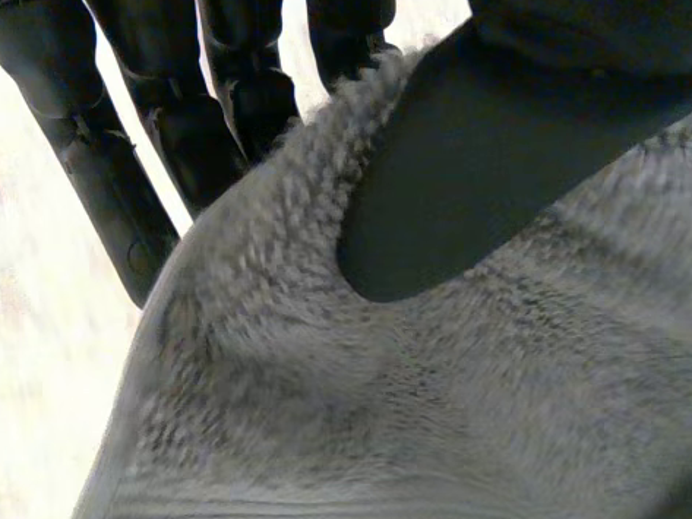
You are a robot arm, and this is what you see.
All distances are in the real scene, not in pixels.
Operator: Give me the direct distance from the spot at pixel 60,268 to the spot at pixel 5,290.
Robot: Close to 5.9 cm.
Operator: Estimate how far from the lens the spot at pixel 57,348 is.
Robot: Somewhere near 60.1 cm.
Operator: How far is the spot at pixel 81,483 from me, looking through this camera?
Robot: Looks like 59.4 cm.
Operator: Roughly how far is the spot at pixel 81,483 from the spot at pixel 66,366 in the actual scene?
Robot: It comes to 12.8 cm.
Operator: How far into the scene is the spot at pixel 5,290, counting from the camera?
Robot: Roughly 59.0 cm from the viewpoint.
